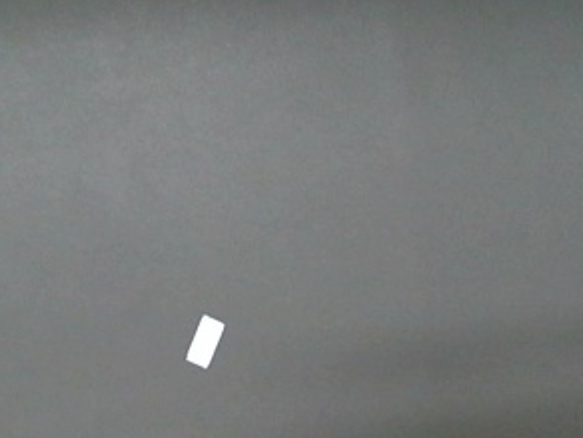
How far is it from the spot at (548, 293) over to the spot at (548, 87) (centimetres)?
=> That's roughly 14.5 centimetres.
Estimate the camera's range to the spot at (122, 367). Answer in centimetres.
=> 56.4 centimetres.
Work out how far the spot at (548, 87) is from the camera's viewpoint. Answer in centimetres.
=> Maybe 55.4 centimetres.
